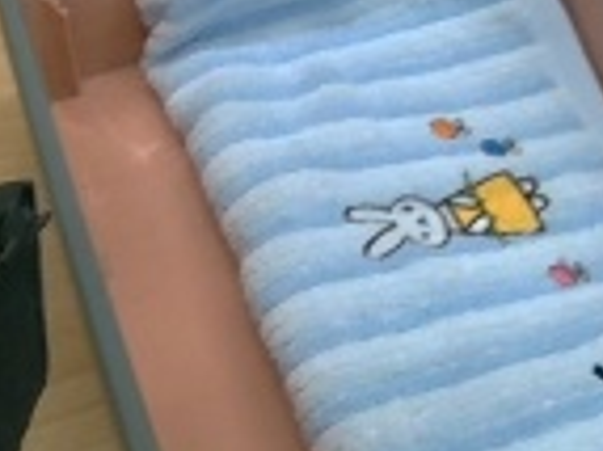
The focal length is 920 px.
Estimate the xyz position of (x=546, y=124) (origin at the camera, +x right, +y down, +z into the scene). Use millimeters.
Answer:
(77, -32, 296)

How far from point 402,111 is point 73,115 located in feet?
0.36

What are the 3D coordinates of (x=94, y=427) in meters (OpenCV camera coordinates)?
(-0.055, 0.053, 0.239)

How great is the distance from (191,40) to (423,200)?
0.10m

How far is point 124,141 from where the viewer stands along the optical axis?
11.80 inches

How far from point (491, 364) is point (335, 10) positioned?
5.37 inches

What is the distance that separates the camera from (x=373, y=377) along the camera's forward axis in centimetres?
23.2

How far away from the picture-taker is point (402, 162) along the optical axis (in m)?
0.28

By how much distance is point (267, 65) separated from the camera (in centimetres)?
30.1

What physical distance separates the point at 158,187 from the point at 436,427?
11.7 centimetres

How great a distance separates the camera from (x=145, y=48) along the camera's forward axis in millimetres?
319

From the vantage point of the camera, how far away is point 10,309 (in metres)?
0.09

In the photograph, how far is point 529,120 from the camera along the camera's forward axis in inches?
11.64

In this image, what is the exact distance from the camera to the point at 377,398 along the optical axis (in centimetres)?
22.9

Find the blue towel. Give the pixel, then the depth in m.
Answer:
(440, 292), 0.251 m
